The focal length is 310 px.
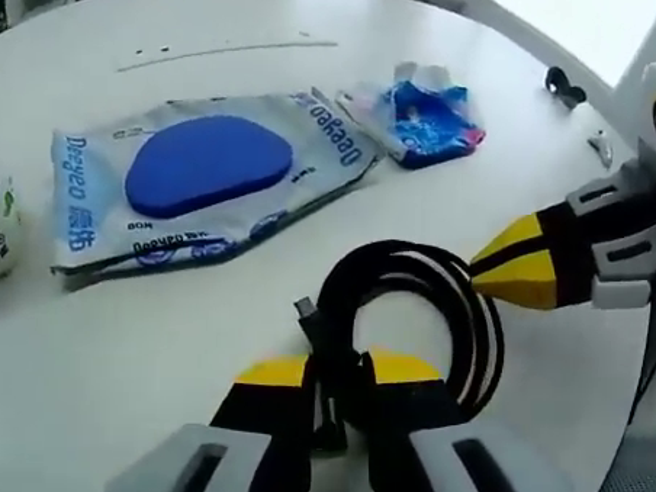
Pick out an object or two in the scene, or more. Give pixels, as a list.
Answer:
- coiled black cable (415, 317)

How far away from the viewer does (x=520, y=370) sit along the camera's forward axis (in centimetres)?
16.0

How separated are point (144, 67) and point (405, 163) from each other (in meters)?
0.283

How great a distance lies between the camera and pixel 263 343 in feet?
0.456

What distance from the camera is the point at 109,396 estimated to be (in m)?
0.102

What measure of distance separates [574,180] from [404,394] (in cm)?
45.3

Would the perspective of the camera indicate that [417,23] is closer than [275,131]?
No

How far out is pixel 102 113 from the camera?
19.2 centimetres

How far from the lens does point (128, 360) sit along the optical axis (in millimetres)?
115

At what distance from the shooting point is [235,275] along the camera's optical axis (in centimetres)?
15.4

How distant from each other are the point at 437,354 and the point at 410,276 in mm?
48

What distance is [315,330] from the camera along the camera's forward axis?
129 mm

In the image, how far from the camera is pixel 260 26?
0.350m

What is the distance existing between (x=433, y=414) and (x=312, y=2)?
2.298ft

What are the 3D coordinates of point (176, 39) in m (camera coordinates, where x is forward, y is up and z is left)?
(0.287, 0.254, 0.192)

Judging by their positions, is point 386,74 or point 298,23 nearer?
point 386,74

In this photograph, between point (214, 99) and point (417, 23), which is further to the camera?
point (417, 23)

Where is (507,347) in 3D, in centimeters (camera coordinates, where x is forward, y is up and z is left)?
(16.8, -6.8, -11.6)
